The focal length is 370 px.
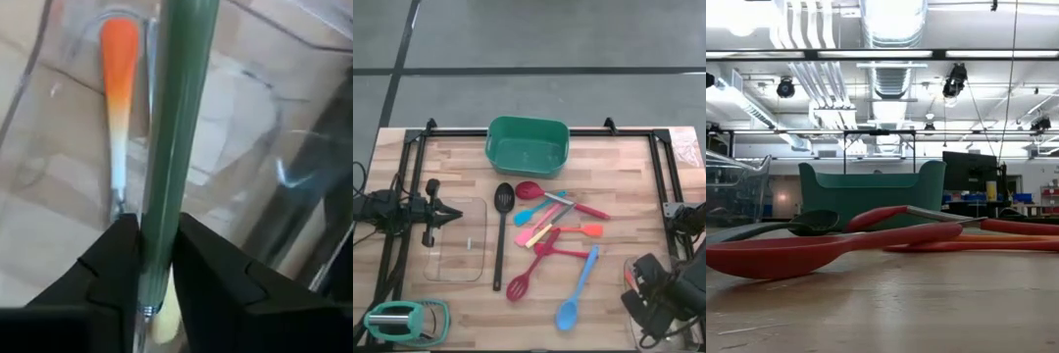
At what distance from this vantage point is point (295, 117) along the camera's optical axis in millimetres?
267

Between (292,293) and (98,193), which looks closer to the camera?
(292,293)

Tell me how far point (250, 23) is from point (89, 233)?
0.173 m

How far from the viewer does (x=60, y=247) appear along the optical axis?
252 mm

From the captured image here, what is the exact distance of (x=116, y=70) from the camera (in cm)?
22.5

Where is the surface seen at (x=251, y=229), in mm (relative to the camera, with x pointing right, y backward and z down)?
(54, -286, 39)

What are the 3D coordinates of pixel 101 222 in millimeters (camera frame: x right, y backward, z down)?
(-52, -254, 32)

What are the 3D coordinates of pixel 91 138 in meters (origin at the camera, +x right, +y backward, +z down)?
(-0.055, -0.236, -0.024)

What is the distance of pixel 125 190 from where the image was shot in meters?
0.249

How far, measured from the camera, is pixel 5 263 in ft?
0.805

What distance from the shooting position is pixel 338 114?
26.1cm

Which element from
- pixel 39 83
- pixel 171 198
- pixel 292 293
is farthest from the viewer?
pixel 39 83

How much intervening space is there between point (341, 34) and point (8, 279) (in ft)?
0.910

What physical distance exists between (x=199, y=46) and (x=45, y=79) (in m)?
0.173

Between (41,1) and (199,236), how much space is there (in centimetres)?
18.3

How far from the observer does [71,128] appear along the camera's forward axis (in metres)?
0.230

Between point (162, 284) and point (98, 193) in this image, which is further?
point (98, 193)

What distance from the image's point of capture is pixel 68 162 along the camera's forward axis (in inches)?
9.30

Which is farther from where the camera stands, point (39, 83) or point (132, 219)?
point (39, 83)

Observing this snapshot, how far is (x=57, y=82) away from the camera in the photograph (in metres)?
0.220

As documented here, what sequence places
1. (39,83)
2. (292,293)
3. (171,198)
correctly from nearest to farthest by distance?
(292,293) < (171,198) < (39,83)

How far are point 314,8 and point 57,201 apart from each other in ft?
0.678

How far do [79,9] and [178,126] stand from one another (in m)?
0.169
